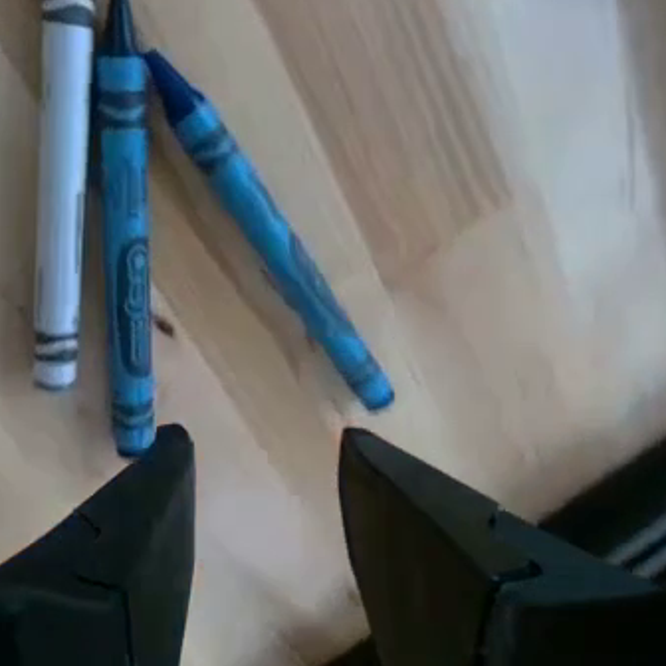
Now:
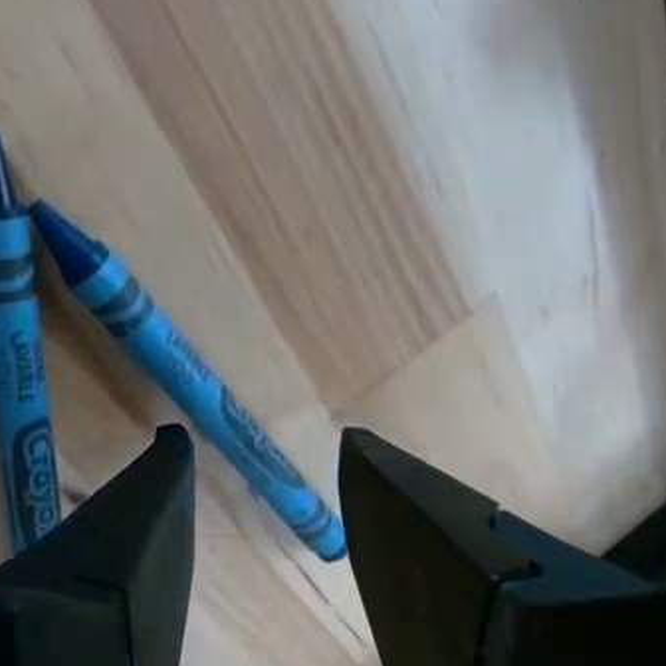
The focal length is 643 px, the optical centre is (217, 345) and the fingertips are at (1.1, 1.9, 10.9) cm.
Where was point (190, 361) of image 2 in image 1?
[266, 202]
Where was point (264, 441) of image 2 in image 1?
[325, 290]
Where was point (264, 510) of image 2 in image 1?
[319, 354]
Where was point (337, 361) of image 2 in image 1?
[391, 227]
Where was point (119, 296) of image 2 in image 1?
[211, 136]
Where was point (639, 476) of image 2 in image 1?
out of view
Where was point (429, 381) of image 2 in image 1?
[472, 260]
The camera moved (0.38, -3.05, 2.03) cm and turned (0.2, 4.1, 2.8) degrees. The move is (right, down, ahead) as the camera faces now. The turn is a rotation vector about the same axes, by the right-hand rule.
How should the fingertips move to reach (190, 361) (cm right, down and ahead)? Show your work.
Same point in image 1: (266, 202)
Lens distortion: small
Without the rotation = (266, 202) rotated by (-0.2, -4.1, -2.8) degrees = (213, 204)
Shift in y = 204 − 361 = -157 px
Pixels from centre = 204 − 345 = -141 px
Depth = (focal length × move down − pixels from centre × move ahead) / shift = (643 × (-3.05) − (-141) × 2.03) / (-157) = (-1961.15 − (-286.23)) / (-157) = -1674.92 / (-157) = 10.7 cm
Right of the camera = (x − centre x) × depth / focal length = (190 − 217) × 10.7 / 643 = -0.4 cm
Down from the camera = (y − centre y) × depth / focal length = (361 − 345) × 10.7 / 643 = 0.3 cm
From the fingertips = (right, down, depth) − fingertips = (-0.4, 0.3, 10.7) − (1.1, 1.9, 10.9) = (-1.5, -1.6, -0.2) cm
Would closing now pinch that exact spot? maybe
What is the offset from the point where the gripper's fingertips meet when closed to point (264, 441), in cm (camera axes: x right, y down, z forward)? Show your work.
Same point in image 1: (325, 290)
Lens distortion: small
Without the rotation = (325, 290) rotated by (-0.2, -4.1, -2.8) degrees = (275, 289)
Shift in y = 289 − 441 = -152 px
Pixels from centre = 289 − 345 = -56 px
Depth = (focal length × move down − pixels from centre × move ahead) / shift = (643 × (-3.05) − (-56) × 2.03) / (-152) = (-1961.15 − (-113.68)) / (-152) = -1847.47 / (-152) = 12.2 cm
Right of the camera = (x − centre x) × depth / focal length = (264 − 217) × 12.2 / 643 = 0.9 cm
Down from the camera = (y − centre y) × depth / focal length = (441 − 345) × 12.2 / 643 = 1.8 cm
From the fingertips = (right, down, depth) − fingertips = (0.9, 1.8, 12.2) − (1.1, 1.9, 10.9) = (-0.2, -0.1, 1.3) cm
Would closing now pinch that exact spot? maybe
